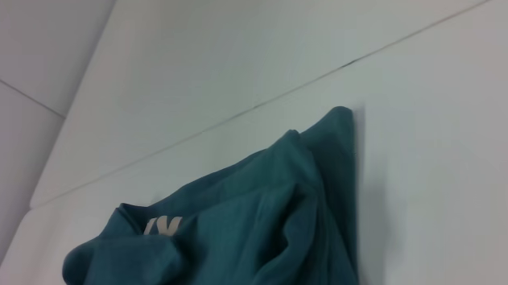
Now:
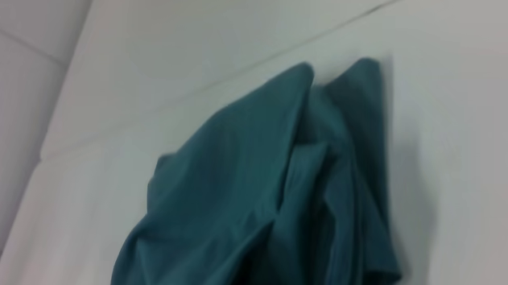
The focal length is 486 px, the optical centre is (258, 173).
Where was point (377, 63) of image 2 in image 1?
[351, 111]
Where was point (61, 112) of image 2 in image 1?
[54, 160]
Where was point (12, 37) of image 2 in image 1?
[13, 87]
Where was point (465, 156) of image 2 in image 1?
[429, 198]
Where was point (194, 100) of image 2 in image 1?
[180, 147]
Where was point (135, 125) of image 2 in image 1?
[123, 172]
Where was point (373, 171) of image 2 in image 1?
[342, 212]
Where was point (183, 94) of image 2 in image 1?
[171, 142]
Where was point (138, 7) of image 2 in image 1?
[136, 63]
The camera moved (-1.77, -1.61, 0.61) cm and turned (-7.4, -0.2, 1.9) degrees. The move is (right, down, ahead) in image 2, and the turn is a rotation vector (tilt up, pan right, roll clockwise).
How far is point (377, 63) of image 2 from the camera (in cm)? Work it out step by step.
Match in image 1: (351, 111)
Lens distortion: small
With the camera's turn undone = (351, 111) rotated by (7.4, 0.2, -1.9) degrees = (352, 43)
Shift in x = 352 - 377 = -25 px
Pixels from centre = 352 - 258 = 94 px
Depth = (focal length * move right - pixels from centre * move ahead) / shift = (486 * (-1.77) - 94 * 0.61) / (-25) = (-860.22 - 57.34) / (-25) = -917.56 / (-25) = 36.7 cm
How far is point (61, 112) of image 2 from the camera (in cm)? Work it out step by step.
Match in image 1: (54, 160)
Lens distortion: small
With the camera's turn undone = (54, 160) rotated by (7.4, 0.2, -1.9) degrees = (52, 104)
Shift in x = 52 - 61 = -9 px, too small to triangulate
Estimated depth: about 87.7 cm
